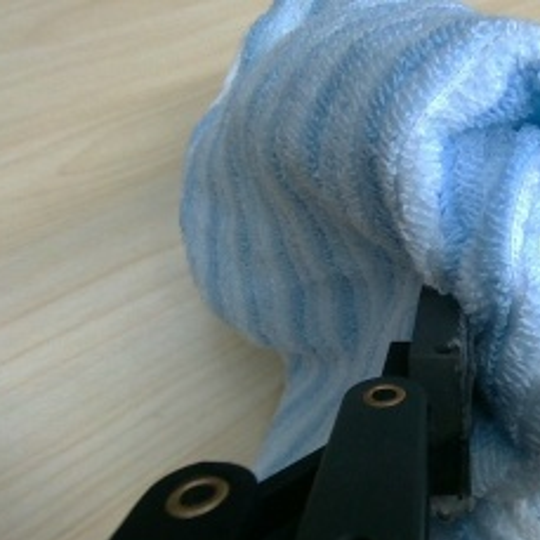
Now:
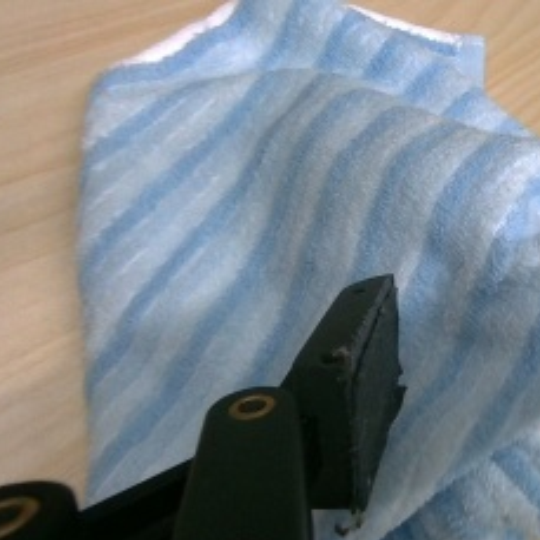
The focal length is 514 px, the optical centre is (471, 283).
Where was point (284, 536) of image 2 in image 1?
on the gripper
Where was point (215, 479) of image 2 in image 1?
on the gripper
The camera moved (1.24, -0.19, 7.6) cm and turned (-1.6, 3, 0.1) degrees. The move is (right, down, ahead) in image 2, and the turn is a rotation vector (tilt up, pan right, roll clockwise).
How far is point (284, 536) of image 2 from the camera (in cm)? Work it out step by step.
In image 1: it moves with the camera, so can't triangulate
Depth ≈ 4.6 cm
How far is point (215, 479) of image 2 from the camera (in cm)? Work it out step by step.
In image 1: it moves with the camera, so can't triangulate
Depth ≈ 5.3 cm
